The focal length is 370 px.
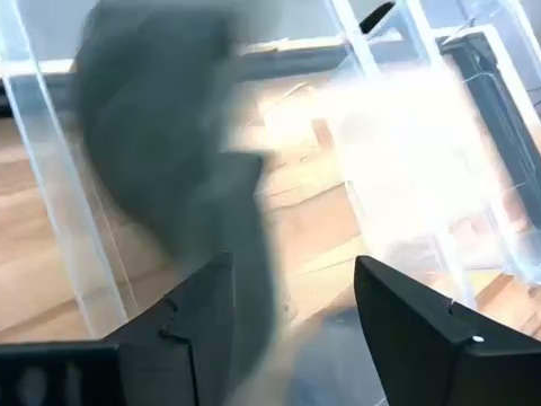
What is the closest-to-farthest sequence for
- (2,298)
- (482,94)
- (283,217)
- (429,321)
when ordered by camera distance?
(429,321), (2,298), (283,217), (482,94)

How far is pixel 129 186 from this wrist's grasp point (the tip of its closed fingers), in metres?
0.19

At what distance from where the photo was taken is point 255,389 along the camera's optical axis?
289 mm

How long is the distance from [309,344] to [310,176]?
0.527 ft

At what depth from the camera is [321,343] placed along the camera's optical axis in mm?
328

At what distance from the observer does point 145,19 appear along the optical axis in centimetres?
26.1

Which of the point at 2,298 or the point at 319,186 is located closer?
the point at 2,298

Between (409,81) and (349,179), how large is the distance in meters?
0.13

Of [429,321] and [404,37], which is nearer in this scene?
[429,321]

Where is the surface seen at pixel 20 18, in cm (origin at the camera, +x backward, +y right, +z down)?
(-27.6, -19.1, -14.1)

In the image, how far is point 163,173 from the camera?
0.844 feet

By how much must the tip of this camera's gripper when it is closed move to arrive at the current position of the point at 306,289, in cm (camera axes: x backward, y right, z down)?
(-22.5, 2.3, 5.9)

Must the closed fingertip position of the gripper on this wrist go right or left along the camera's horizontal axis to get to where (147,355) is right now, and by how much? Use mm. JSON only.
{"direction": "left", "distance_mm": 24}

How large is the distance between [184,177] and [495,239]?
22.2 centimetres

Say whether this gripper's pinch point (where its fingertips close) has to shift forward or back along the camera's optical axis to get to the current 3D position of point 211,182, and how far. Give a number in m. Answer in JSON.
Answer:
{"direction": "forward", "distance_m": 0.146}

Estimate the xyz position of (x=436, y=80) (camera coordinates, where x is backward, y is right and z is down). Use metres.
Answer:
(-0.262, 0.119, -0.088)

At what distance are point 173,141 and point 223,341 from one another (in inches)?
7.70

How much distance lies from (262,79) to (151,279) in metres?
0.23

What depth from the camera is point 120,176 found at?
26.2cm

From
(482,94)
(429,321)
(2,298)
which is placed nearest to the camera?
(429,321)

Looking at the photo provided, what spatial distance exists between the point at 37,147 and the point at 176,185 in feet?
0.35

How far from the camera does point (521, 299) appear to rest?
48.8cm

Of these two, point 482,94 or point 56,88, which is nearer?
point 56,88

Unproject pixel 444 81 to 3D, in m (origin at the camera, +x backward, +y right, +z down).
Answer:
(-0.261, 0.124, -0.087)

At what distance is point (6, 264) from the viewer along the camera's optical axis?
0.23 m

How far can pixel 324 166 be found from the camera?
0.38 metres

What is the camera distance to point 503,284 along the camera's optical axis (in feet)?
1.57
